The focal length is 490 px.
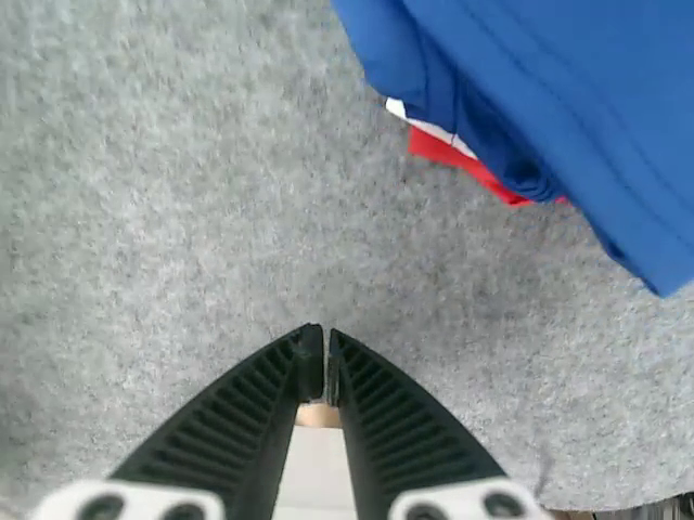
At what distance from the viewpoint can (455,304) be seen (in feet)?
0.752

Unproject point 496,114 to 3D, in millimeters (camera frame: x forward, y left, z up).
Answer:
(129, -36, 39)

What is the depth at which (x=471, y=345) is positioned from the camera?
23.7 centimetres

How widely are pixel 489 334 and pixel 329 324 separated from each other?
7.7 centimetres

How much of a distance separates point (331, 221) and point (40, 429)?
197 millimetres

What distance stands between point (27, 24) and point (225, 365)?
16.6 cm

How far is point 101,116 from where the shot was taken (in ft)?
0.652

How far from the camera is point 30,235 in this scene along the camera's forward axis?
0.220 m

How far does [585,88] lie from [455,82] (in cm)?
3.3

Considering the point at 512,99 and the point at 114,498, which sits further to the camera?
the point at 512,99

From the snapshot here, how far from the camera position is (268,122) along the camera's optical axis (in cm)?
19.8

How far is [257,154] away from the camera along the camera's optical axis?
0.203 meters

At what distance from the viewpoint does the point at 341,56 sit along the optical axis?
0.188 m

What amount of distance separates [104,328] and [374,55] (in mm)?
188

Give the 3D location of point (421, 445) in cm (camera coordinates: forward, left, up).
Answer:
(9.0, -1.2, -3.4)

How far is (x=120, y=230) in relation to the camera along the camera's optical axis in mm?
218

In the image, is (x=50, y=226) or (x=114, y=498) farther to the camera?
(x=50, y=226)

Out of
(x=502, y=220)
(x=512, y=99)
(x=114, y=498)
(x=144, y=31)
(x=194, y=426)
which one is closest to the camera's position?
(x=114, y=498)

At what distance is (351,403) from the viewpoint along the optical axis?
105 millimetres

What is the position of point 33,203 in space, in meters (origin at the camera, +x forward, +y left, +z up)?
(0.214, 0.141, 0.025)

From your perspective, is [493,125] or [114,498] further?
[493,125]

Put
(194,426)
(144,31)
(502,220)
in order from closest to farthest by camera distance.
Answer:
(194,426)
(144,31)
(502,220)

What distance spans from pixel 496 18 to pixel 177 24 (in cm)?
12.4
